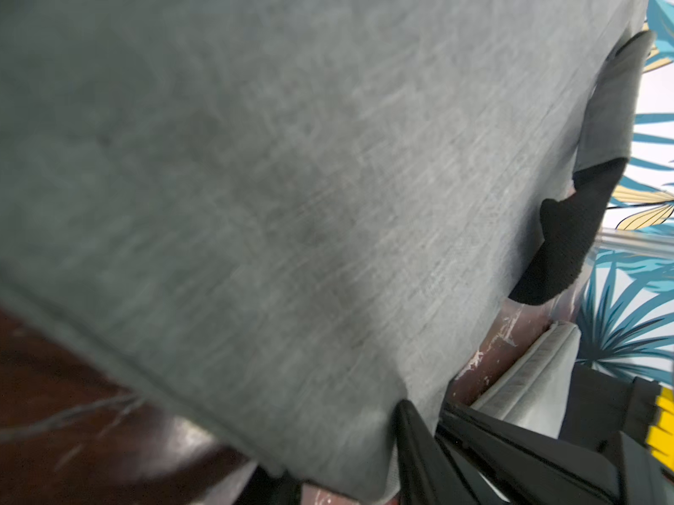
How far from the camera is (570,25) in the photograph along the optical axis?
102 mm

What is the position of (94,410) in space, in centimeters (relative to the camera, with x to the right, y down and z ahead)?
(-4.9, 3.0, 6.0)

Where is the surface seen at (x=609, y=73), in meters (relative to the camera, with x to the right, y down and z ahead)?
(0.150, -0.092, 0.148)

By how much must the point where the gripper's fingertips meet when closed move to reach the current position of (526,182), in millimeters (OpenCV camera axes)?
(75, -78, 19)

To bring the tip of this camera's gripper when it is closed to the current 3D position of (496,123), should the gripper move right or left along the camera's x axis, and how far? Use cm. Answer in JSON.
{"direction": "right", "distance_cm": 4.3}

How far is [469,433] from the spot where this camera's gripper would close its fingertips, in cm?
5.9

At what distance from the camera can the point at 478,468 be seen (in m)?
0.11

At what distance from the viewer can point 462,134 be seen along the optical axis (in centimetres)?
7.1

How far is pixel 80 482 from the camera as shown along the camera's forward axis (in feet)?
0.20

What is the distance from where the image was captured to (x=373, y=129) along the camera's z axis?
5.4 cm

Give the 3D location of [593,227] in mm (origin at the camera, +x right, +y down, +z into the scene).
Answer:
(98, -9, 103)

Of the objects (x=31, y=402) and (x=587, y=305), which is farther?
(x=587, y=305)

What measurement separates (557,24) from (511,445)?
0.486 ft

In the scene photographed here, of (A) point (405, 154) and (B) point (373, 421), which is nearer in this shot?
(A) point (405, 154)

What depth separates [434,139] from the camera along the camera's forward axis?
6.5cm

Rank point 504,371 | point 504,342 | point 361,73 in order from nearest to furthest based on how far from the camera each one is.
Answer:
point 361,73 → point 504,342 → point 504,371

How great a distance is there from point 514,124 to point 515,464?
0.12 metres

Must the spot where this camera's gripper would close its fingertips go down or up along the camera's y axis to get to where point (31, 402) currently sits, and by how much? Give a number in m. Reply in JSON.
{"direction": "up", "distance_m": 0.025}

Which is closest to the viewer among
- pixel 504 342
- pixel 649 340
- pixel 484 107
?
pixel 484 107

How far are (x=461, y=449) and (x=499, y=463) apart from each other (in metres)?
0.02

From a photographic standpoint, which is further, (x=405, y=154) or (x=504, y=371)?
(x=504, y=371)

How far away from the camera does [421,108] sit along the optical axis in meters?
0.06

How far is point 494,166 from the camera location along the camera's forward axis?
0.290 ft

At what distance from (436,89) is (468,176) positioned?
26 mm

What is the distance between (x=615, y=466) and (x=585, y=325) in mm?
701

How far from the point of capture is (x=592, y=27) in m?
0.12

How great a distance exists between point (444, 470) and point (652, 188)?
2.375ft
